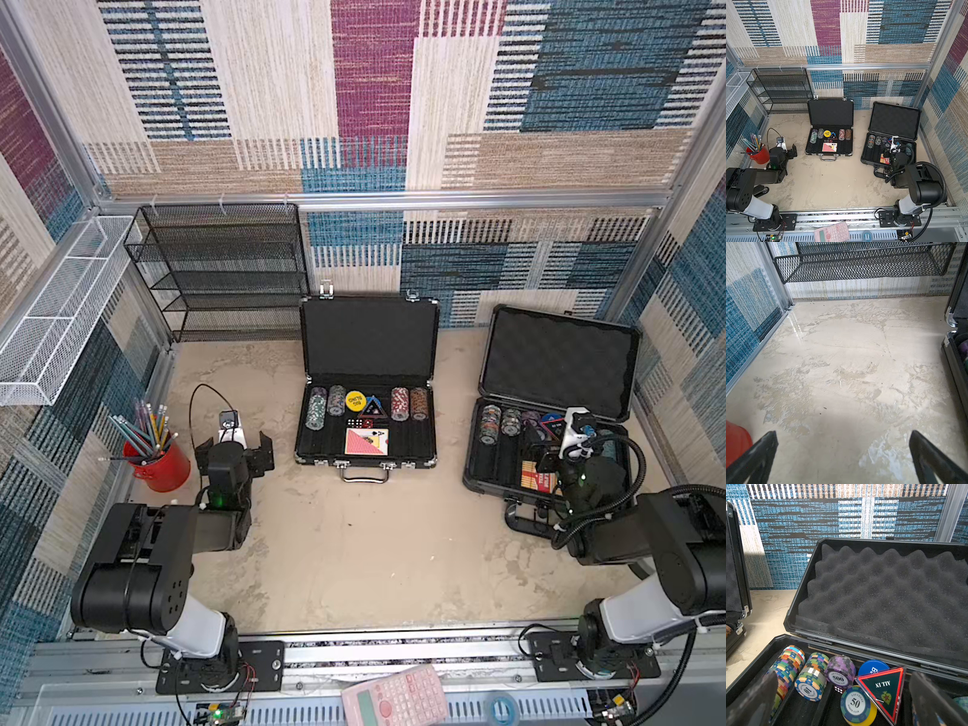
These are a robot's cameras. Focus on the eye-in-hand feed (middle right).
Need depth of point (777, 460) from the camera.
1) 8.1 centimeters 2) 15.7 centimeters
2)

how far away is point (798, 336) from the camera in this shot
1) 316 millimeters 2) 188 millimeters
1)

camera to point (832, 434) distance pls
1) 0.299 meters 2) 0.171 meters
2)

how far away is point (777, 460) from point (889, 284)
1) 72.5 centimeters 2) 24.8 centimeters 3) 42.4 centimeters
3)

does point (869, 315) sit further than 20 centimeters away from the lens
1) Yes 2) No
1)

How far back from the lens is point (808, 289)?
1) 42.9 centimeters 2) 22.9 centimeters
1)

